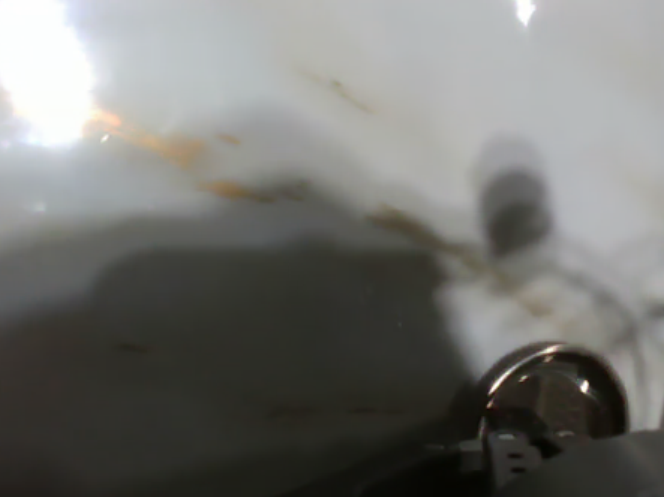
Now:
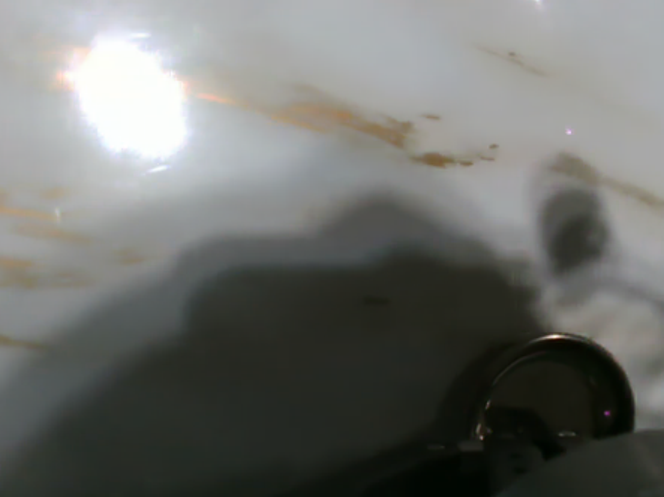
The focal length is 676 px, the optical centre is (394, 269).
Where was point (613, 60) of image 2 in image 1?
[453, 108]
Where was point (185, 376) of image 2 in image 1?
out of view
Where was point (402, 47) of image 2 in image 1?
[200, 54]
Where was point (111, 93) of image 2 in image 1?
out of view
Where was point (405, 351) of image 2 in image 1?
[166, 409]
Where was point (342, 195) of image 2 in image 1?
[103, 217]
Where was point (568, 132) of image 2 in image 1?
[393, 180]
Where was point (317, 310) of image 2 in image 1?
[53, 352]
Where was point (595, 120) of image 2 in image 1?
[426, 171]
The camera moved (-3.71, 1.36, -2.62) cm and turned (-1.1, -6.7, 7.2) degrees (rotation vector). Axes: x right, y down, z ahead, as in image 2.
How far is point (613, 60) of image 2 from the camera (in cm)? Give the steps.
Match in image 1: (453, 108)
Lens distortion: small
Without the rotation = (453, 108) rotated by (1.1, 6.7, -7.2) degrees = (512, 80)
Parallax in x = 512 - 613 = -101 px
Pixels from centre = 512 - 394 = 118 px
Depth = (focal length · move right - pixels from centre · move ahead) / parallax = (676 · (-3.71) - 118 · (-2.62)) / (-101) = (-2507.96 - (-309.16)) / (-101) = -2198.8 / (-101) = 21.8 cm
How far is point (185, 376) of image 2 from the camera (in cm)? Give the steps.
Match in image 1: out of view, so can't triangulate
Estimated depth ≈ 19.2 cm
